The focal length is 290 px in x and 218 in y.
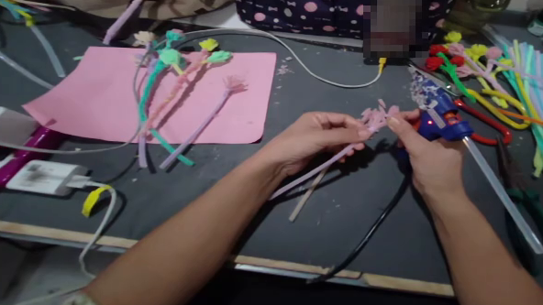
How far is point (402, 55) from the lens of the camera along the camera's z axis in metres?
0.422

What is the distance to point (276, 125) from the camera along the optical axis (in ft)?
1.402

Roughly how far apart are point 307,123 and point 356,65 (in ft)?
0.663

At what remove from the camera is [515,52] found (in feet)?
1.289

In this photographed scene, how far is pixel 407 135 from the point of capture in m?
0.296

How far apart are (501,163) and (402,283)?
0.726 feet

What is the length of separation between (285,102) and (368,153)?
15.8cm

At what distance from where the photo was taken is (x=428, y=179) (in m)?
0.289

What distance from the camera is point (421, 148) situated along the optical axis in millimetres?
285

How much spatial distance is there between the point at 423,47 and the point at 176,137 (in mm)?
424

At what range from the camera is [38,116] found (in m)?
0.440

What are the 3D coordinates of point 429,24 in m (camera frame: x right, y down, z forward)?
(0.258, -0.273, 0.391)

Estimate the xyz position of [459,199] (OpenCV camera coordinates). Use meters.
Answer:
(0.186, 0.065, 0.286)

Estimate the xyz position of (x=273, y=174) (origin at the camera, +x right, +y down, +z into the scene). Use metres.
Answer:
(0.004, 0.029, 0.342)

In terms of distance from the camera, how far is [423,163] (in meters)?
0.285

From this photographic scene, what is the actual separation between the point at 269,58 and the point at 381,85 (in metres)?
0.199

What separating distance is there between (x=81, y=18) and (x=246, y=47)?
31.2 centimetres

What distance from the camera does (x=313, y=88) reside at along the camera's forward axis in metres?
0.439
